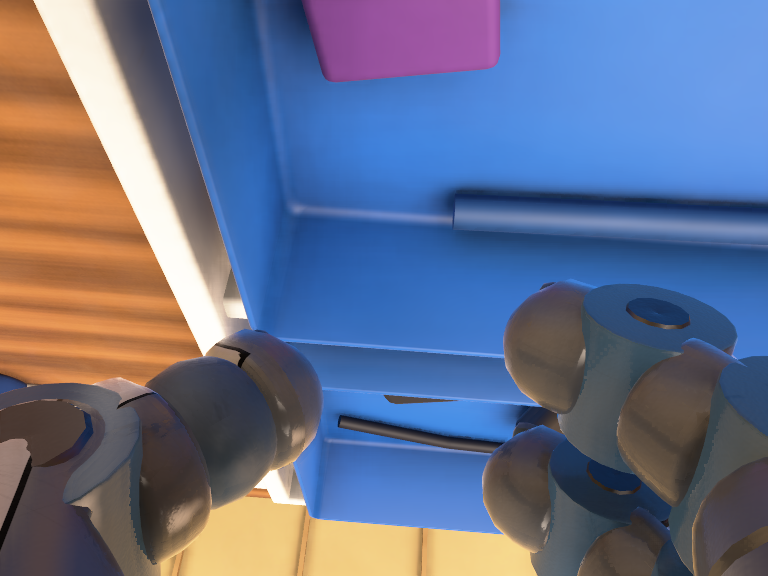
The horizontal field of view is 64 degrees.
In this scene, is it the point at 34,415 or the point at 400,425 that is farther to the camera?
the point at 400,425

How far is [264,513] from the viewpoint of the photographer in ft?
3.636

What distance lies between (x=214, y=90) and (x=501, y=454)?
124 millimetres

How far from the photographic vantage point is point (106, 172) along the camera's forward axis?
325 millimetres

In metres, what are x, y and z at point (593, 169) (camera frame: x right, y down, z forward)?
(0.087, -0.049, 0.253)

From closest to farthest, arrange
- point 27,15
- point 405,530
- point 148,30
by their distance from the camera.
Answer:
point 148,30, point 27,15, point 405,530

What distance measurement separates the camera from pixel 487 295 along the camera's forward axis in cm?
26.4

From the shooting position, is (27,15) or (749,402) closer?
(749,402)

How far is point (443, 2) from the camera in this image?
6.66 inches

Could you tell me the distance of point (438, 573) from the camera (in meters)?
1.060

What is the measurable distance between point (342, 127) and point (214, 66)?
82 millimetres

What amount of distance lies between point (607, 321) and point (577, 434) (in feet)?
0.062

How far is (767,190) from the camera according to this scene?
0.840 feet

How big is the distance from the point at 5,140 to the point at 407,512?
39.2 cm

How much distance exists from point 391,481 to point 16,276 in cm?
32.8

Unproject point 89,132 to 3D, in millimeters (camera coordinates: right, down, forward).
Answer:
(-145, -77, 302)

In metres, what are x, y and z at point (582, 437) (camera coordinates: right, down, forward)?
(0.030, 0.023, 0.092)

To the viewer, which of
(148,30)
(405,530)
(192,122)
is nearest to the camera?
(192,122)

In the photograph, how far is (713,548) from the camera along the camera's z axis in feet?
0.202

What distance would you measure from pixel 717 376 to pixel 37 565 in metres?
0.078

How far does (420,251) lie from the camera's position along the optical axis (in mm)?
277

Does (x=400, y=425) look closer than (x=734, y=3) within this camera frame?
No

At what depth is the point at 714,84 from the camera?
0.216 metres
